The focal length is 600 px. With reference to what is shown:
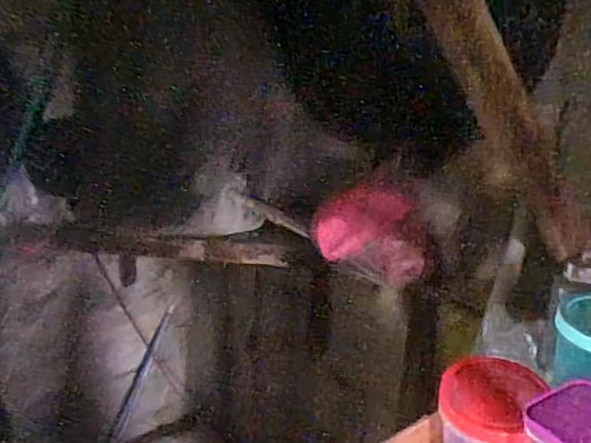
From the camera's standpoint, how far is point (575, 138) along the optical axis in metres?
1.02

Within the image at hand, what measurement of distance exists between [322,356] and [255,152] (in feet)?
1.74

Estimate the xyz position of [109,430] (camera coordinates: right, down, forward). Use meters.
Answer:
(-0.603, 0.676, 1.942)

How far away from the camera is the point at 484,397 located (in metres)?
0.65

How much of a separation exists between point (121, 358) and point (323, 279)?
848 mm

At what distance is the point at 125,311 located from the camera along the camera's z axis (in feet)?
5.92

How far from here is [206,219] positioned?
138.2 cm

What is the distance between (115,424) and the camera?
1942mm

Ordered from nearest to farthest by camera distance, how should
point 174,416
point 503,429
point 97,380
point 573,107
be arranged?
point 503,429, point 573,107, point 97,380, point 174,416

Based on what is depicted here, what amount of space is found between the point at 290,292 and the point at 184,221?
352mm

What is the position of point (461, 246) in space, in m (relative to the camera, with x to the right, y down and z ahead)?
(0.353, 0.053, 1.279)

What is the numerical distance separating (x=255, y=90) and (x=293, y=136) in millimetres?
138

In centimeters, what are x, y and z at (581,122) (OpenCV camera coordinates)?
(47.9, -16.6, 100.9)

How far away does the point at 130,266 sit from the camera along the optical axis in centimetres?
177.8

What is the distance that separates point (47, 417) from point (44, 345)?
203 millimetres

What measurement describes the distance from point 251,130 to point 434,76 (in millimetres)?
450

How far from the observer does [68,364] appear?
1745 millimetres

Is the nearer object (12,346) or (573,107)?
(573,107)

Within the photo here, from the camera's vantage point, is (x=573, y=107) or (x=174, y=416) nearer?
(x=573, y=107)

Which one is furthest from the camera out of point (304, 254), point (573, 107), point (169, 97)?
point (304, 254)

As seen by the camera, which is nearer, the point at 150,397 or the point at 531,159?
the point at 531,159

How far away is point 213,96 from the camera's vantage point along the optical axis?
4.554ft

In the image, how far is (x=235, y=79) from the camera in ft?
4.44
